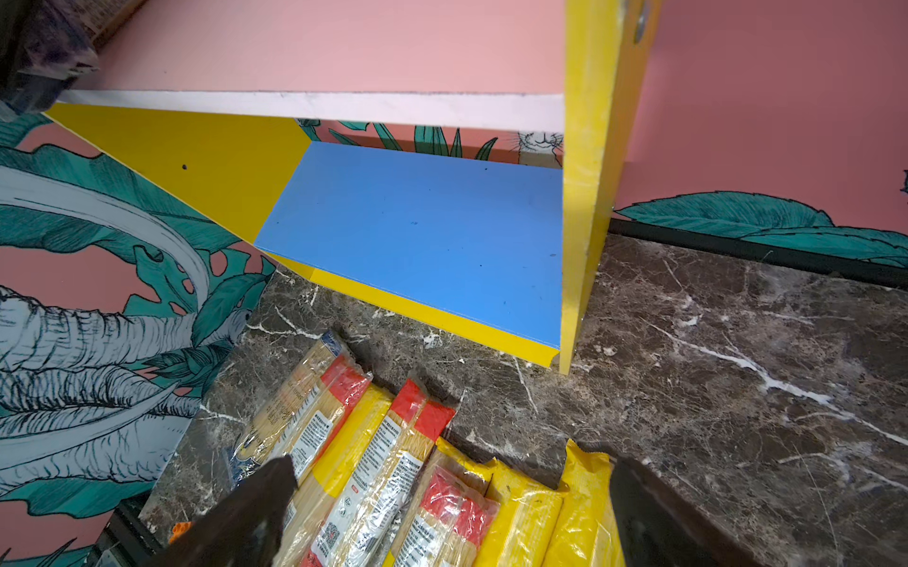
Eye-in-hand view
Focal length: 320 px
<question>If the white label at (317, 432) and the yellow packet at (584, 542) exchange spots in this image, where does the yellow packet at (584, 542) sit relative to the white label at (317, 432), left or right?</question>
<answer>left</answer>
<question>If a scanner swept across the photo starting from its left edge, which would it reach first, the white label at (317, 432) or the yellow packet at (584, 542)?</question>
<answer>the white label</answer>
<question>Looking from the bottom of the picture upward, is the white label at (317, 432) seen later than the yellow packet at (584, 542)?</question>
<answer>yes</answer>
